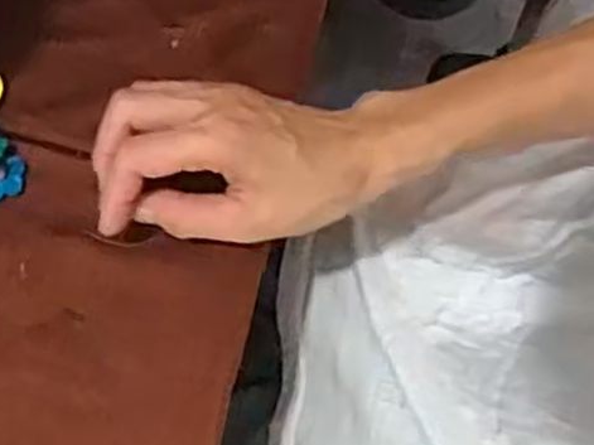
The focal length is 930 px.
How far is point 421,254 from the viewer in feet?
1.797

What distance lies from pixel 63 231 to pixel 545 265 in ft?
0.804

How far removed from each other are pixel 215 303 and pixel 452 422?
135 millimetres

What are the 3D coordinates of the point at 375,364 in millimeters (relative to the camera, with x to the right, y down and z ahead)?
(42, 80, 560)

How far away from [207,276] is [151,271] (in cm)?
2.8

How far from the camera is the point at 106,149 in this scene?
42.8 cm

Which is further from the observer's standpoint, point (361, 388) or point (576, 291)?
point (361, 388)

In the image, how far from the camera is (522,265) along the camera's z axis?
0.506 metres

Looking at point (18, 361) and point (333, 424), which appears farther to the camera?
point (333, 424)

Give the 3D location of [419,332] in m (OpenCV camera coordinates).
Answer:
(0.065, 0.059, 0.536)

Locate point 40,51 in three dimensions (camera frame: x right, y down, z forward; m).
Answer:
(-0.140, -0.093, 0.488)

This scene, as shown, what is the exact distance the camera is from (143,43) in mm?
491

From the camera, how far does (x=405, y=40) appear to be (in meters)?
1.203

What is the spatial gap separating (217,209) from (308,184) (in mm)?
44

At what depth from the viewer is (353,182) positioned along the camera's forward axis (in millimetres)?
424

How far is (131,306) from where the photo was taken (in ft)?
1.504

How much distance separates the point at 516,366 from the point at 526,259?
59 mm

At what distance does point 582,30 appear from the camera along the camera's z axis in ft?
1.491

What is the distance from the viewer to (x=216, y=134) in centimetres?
40.2

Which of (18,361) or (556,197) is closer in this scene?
(18,361)

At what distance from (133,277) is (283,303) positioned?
16.3cm
